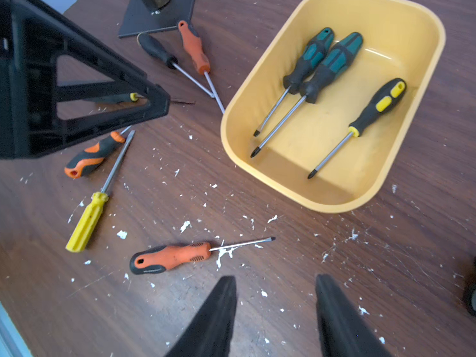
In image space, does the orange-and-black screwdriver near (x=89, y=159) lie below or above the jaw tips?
In the 2D image, the orange-and-black screwdriver near (x=89, y=159) is above the jaw tips.
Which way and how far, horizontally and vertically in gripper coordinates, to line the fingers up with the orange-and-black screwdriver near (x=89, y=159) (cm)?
To line the gripper up with the orange-and-black screwdriver near (x=89, y=159) in its own frame, it should move 25.8 cm to the left and 3.8 cm down.
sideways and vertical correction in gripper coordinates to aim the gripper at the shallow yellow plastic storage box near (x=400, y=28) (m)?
The in-plane displacement from the gripper axis to the shallow yellow plastic storage box near (x=400, y=28) amounts to 0.150 m to the right and 0.111 m up.
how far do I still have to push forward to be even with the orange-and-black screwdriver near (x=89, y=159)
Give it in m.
Close to 0.210 m.
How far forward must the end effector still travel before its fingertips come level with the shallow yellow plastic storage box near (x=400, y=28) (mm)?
About 234 mm.
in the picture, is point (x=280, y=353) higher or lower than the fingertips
Point (x=280, y=353) is lower in the picture.
